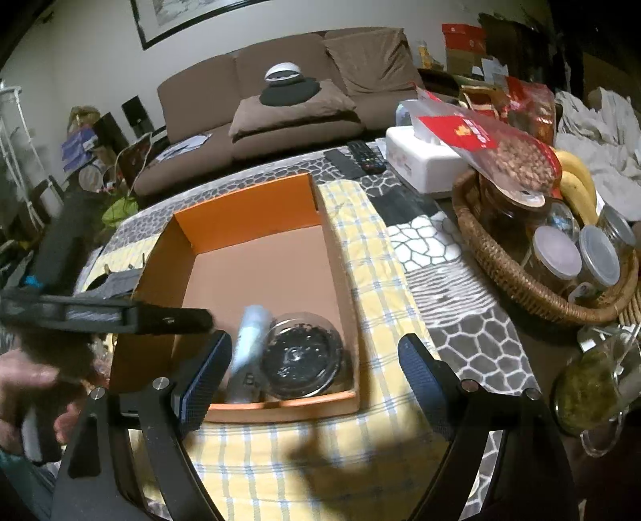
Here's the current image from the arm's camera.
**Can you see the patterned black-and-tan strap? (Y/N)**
N

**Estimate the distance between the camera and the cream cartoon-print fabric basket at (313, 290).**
No cream cartoon-print fabric basket visible

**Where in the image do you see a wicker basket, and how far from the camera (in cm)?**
(517, 289), 19.9cm

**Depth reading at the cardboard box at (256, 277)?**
34.9cm

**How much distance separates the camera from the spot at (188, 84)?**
116.3cm

